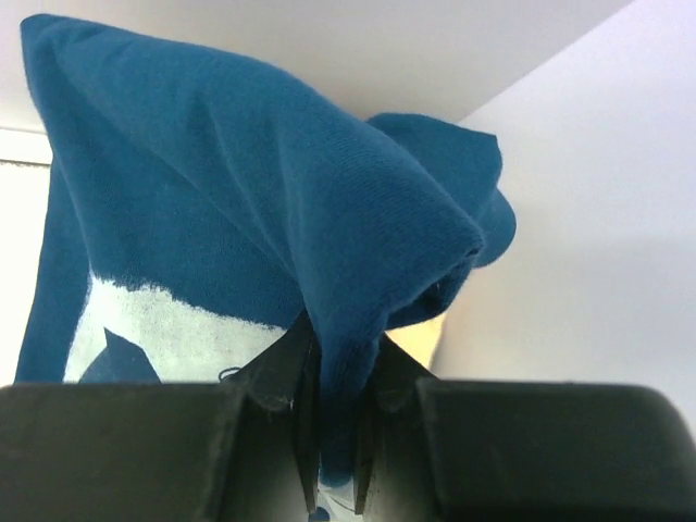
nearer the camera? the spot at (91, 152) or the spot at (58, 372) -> the spot at (91, 152)
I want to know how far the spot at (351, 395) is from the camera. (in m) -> 0.090 meters
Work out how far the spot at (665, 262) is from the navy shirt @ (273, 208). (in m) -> 0.185 meters
